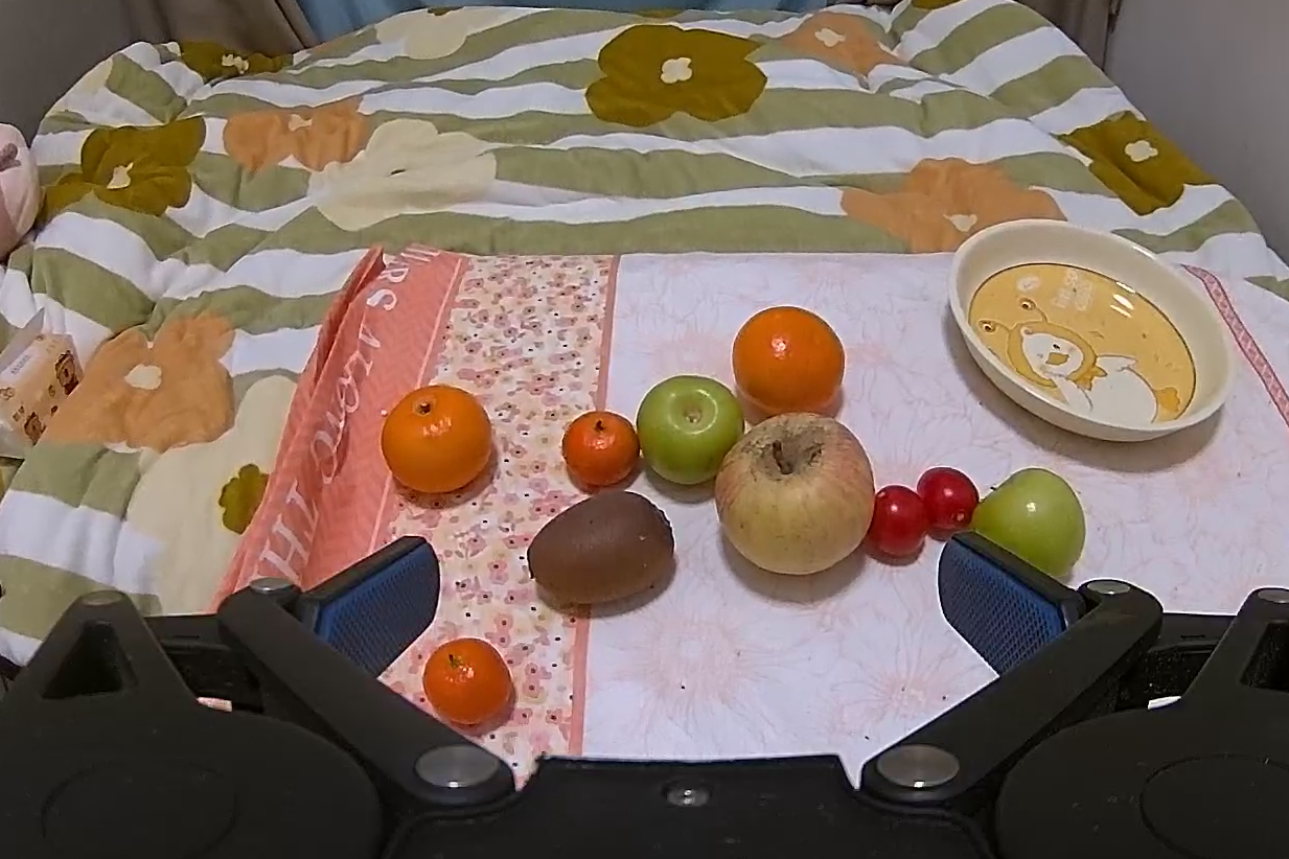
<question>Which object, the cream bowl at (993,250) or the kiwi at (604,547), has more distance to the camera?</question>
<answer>It's the cream bowl.</answer>
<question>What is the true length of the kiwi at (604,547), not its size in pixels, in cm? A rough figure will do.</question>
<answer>7 cm, roughly.</answer>
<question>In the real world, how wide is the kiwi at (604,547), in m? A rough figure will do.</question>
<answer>Maybe 0.05 m.</answer>
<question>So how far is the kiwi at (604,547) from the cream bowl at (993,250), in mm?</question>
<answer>They're about 340 mm apart.</answer>
